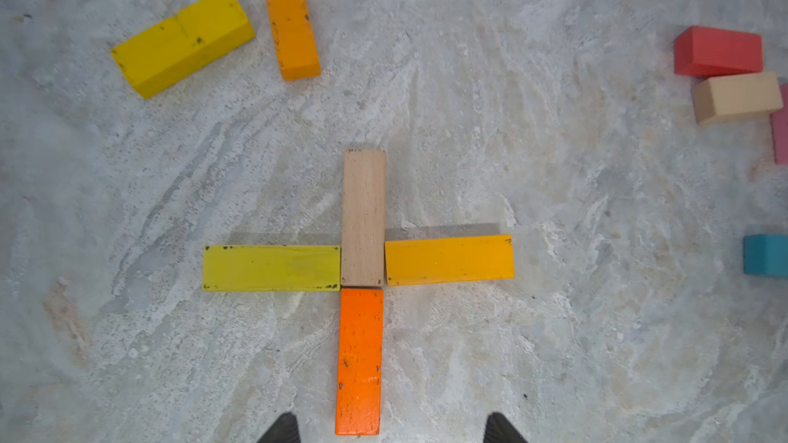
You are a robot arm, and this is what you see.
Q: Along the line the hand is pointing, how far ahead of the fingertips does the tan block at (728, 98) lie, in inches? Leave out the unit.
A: 7.9
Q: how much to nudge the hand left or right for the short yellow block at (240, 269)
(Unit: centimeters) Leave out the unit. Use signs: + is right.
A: -10.1
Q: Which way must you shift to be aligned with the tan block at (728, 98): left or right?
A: right
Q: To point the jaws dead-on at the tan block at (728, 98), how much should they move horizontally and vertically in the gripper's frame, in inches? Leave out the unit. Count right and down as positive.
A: (10.4, -3.3)
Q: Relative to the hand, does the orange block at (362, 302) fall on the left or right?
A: left
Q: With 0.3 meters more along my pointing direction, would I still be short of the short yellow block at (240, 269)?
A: No
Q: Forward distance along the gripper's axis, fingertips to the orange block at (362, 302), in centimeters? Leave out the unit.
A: 10.3
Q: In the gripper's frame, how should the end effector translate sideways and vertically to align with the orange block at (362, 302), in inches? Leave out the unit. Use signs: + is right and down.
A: (-0.8, 1.2)
